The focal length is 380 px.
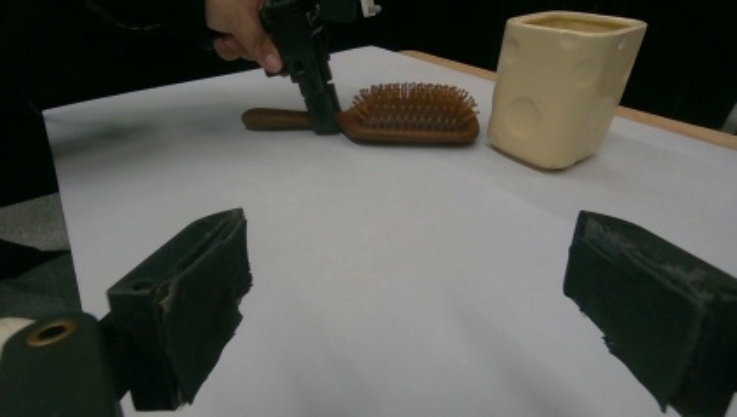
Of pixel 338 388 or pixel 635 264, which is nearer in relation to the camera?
pixel 635 264

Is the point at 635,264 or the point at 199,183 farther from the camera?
the point at 199,183

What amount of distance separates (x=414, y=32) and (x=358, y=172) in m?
1.414

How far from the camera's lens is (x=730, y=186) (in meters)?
0.295

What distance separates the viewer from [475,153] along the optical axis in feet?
1.142

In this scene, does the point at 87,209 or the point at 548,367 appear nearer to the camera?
the point at 548,367

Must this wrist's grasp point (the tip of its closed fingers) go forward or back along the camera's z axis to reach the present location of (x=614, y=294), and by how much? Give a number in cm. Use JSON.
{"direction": "back", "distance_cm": 3.6}

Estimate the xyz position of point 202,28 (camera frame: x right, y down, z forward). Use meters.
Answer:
(-0.145, -0.157, 0.329)

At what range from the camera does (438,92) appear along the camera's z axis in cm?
36.7

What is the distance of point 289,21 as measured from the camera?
1.027 feet

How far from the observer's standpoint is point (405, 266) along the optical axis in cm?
23.1

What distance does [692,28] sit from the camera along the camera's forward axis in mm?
1436

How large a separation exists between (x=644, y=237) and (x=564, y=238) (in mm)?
188

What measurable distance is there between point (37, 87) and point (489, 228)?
0.405 metres

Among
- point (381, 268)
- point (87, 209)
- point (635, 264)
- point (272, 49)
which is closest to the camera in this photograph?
point (635, 264)

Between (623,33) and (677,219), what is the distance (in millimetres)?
135

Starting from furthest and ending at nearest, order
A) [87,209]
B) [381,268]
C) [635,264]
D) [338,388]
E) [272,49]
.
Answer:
[272,49] → [87,209] → [381,268] → [338,388] → [635,264]

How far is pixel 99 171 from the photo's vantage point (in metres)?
0.336

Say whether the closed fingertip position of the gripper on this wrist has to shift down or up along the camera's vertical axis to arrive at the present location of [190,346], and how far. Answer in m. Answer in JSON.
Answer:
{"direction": "down", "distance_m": 0.019}

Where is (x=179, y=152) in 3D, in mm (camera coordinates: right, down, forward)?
(-181, -54, 362)

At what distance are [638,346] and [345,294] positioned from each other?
15.8cm

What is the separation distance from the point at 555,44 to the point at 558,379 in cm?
22.0

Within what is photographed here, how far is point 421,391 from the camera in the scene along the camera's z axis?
16.7 cm

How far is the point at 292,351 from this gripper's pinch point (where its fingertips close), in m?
0.107

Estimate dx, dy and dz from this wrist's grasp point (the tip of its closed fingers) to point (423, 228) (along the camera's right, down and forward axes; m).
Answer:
(0.029, 0.008, 0.148)

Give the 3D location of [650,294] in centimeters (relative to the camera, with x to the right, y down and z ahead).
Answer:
(5.1, 1.6, 6.7)

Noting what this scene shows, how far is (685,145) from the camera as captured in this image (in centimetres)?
35.6
